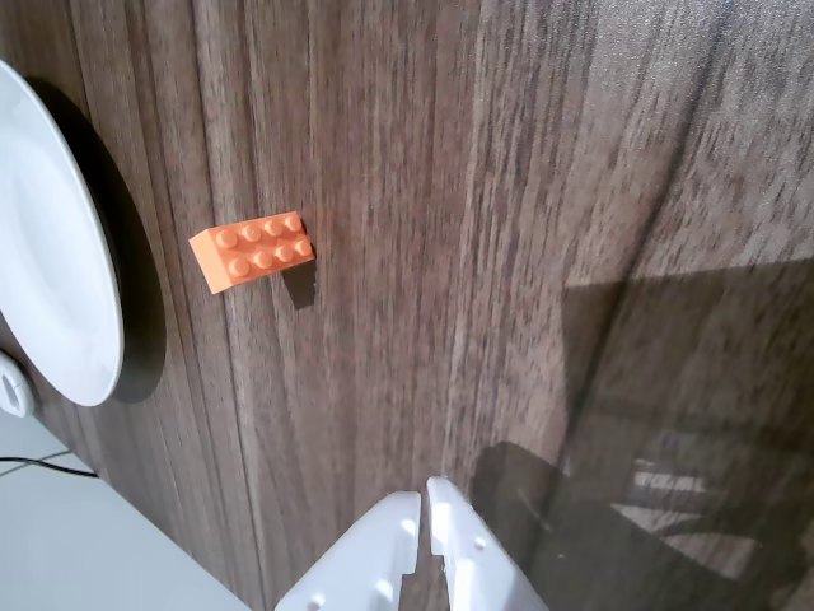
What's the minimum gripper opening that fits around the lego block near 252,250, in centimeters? 1.6 cm
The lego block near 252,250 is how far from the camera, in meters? 0.125 m
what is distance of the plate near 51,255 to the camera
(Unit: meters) 0.263 m
